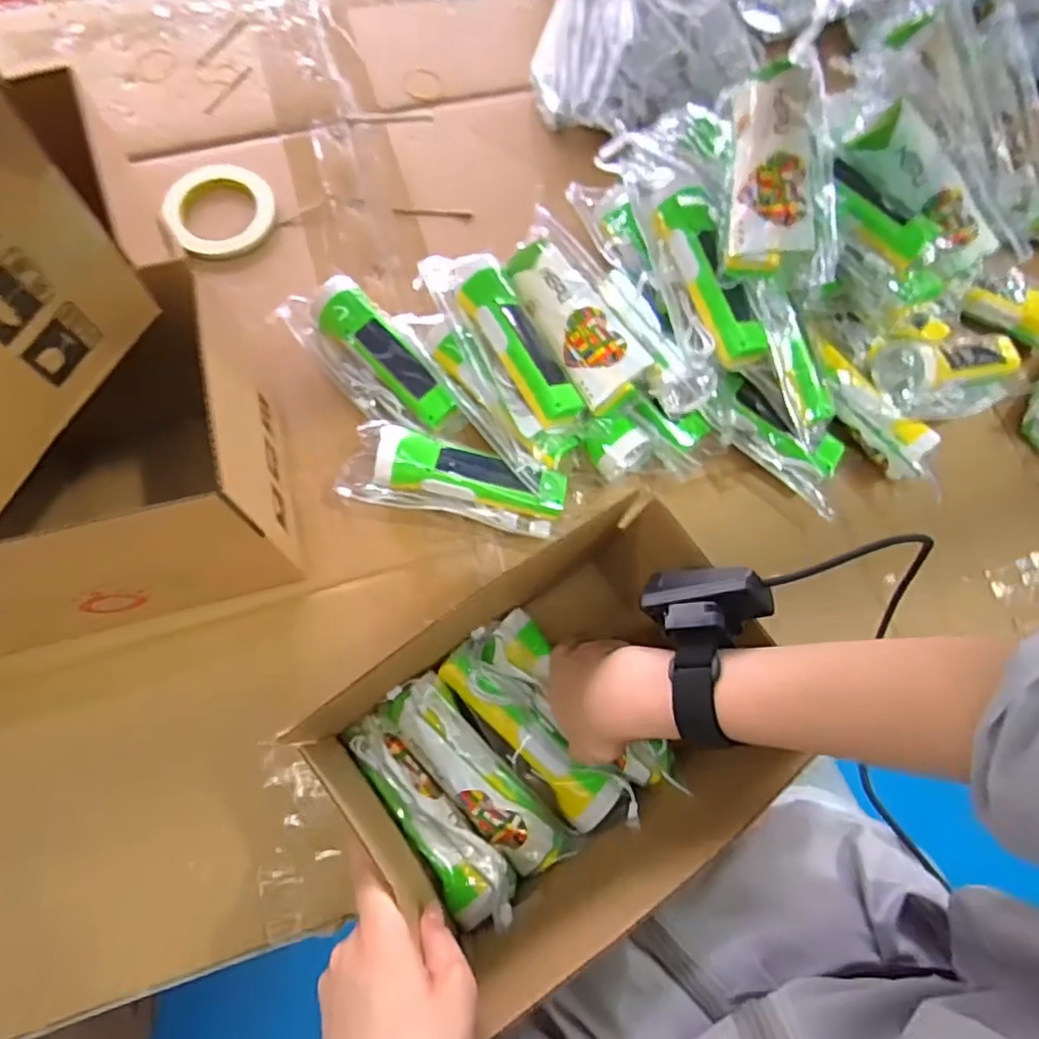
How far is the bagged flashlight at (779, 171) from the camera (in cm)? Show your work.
Edge pixels: (789, 58), (789, 288)
True size ≈ 18.3 cm
Size in pixels = 288 − 58 = 230 px
Focal length ≈ 650 px
Distance from the camera = focal length × true size ÷ size in pixels = 650 × 18.3 ÷ 230 = 51.7 cm
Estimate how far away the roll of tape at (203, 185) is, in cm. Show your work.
Edge pixels: (159, 212), (277, 212)
True size ≈ 12.3 cm
Size in pixels = 277 − 159 = 118 px
Distance from the camera = focal length × true size ÷ size in pixels = 650 × 12.3 ÷ 118 = 67.8 cm
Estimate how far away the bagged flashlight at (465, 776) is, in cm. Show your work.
Edge pixels: (399, 686), (553, 865)
True size ≈ 17.9 cm
Size in pixels = √((553 − 399)² + (865 − 686)²) = 236 px
Distance from the camera = focal length × true size ÷ size in pixels = 650 × 17.9 ÷ 236 = 49.3 cm
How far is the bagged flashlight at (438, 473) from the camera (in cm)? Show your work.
Edge pixels: (352, 457), (565, 504)
True size ≈ 19.2 cm
Size in pixels = √((565 − 352)² + (504 − 457)²) = 218 px
Distance from the camera = focal length × true size ÷ size in pixels = 650 × 19.2 ÷ 218 = 57.2 cm
